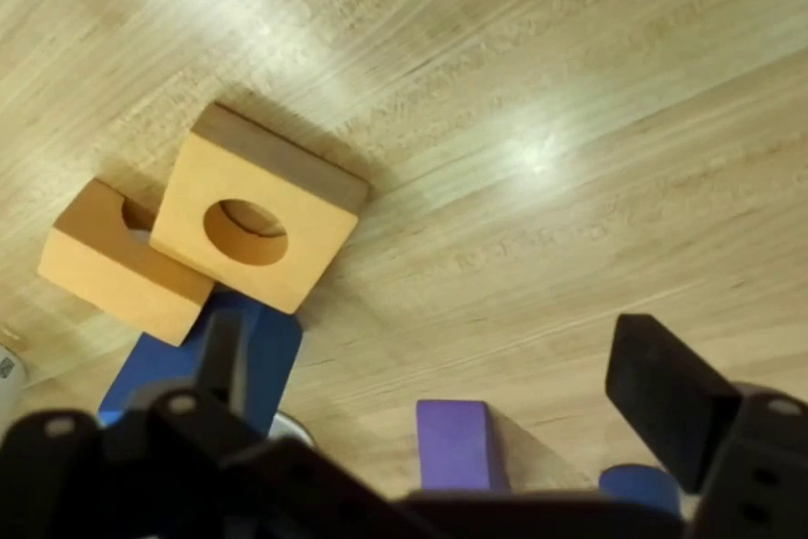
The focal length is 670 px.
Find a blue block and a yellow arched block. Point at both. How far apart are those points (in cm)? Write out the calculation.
Blue block: at (273, 340), depth ≈ 32.7 cm
Yellow arched block: at (124, 267), depth ≈ 29.8 cm
Gap across the image ≈ 7.4 cm
Depth gap = 32.7 - 29.8 = 2.9 cm
Straight-line distance = √(gap across the image² + depth gap²) = √(7.4² + 2.9²) = 7.9 cm
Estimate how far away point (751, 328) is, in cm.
27.3
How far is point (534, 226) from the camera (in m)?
0.269
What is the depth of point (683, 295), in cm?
27.1
